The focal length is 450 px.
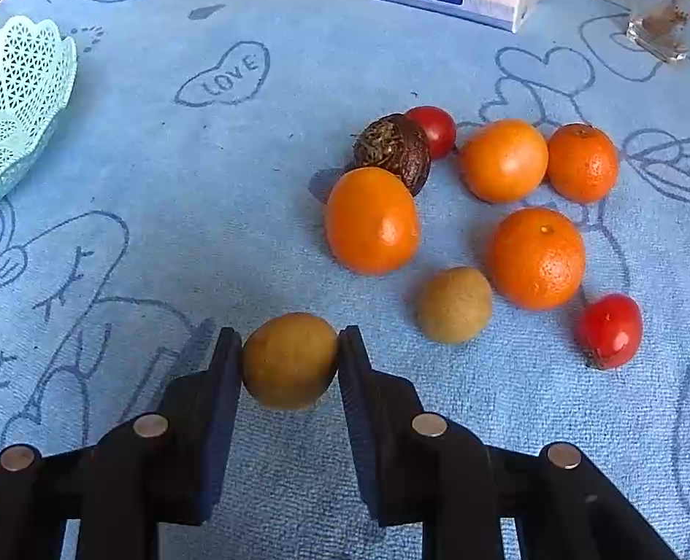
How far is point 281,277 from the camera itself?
181 millimetres

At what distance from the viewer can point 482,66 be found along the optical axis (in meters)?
0.260

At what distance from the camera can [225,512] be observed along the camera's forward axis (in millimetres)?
128

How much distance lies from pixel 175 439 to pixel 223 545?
0.235ft

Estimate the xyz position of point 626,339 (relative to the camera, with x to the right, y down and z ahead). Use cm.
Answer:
(10.2, 2.4, 13.8)

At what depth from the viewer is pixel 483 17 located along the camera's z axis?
11.21 inches

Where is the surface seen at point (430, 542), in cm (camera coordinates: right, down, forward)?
(1.4, 4.0, 5.9)

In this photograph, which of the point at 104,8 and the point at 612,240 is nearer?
the point at 612,240

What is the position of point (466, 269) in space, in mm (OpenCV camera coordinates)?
(43, -3, 156)

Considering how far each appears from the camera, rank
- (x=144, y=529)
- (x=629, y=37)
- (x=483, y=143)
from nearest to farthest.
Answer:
(x=144, y=529), (x=483, y=143), (x=629, y=37)

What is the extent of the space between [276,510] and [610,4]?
478mm

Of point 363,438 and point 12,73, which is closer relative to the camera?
point 363,438

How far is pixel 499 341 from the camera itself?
16.2 cm

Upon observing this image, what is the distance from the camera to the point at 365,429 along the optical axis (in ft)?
0.278

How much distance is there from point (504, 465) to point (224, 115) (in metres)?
0.235

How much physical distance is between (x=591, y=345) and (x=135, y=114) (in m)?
0.278

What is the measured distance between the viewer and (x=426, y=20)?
295 millimetres

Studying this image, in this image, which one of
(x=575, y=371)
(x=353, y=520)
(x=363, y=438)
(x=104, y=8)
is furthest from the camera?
(x=104, y=8)

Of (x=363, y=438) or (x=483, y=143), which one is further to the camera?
(x=483, y=143)

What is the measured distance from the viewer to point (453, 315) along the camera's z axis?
15.0 centimetres

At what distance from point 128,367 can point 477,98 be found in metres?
0.230

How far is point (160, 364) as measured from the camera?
0.518 feet

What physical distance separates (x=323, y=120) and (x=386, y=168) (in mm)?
72
